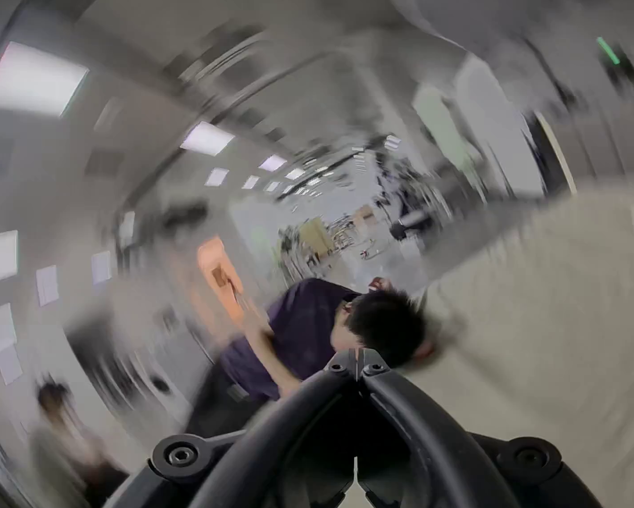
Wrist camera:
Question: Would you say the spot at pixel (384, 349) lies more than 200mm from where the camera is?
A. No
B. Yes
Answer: B

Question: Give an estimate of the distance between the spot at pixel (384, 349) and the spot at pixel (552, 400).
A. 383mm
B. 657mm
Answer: A

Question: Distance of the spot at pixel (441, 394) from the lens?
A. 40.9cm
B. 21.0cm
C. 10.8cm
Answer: A

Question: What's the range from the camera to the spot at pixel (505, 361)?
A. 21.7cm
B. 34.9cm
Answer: B

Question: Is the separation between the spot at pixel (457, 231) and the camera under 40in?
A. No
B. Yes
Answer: A

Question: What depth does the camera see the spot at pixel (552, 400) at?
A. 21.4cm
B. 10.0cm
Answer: A

